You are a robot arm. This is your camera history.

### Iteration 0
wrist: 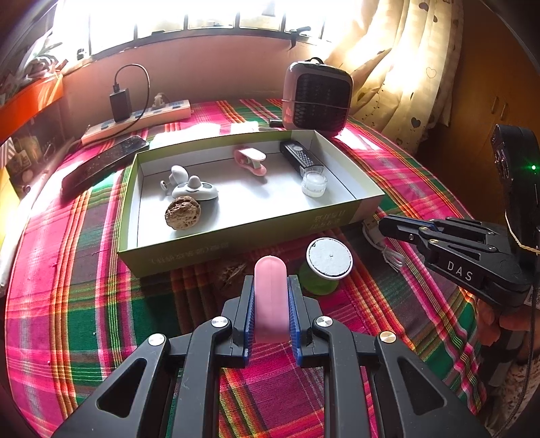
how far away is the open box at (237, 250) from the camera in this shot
16.0 cm

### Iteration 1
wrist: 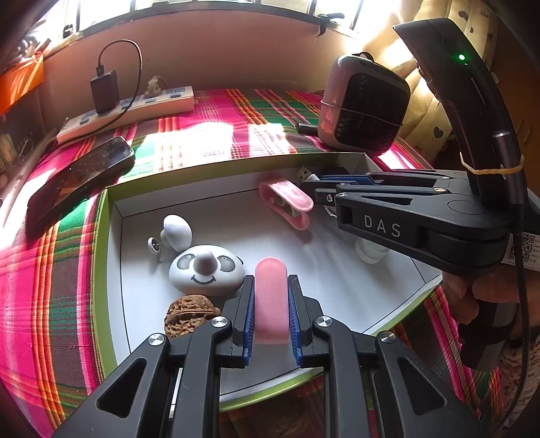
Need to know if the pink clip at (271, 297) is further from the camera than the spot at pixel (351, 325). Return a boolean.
False
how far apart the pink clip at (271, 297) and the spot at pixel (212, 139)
20.1 cm
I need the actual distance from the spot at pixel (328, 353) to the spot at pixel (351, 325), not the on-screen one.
7.2 cm
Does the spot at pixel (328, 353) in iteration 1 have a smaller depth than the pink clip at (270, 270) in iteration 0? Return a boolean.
True
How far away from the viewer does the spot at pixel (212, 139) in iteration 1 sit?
22.6 cm
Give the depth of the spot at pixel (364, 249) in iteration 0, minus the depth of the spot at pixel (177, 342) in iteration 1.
11.7 cm
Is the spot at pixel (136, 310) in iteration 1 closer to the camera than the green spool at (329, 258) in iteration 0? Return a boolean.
True
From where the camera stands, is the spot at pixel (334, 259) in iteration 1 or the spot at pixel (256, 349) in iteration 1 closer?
The spot at pixel (256, 349) in iteration 1
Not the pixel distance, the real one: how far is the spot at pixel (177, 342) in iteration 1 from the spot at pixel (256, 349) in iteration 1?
5.4 cm
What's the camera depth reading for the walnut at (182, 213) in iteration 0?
15.5 cm
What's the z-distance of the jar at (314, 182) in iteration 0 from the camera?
21.5 cm
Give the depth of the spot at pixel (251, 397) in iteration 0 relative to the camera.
9.9 cm
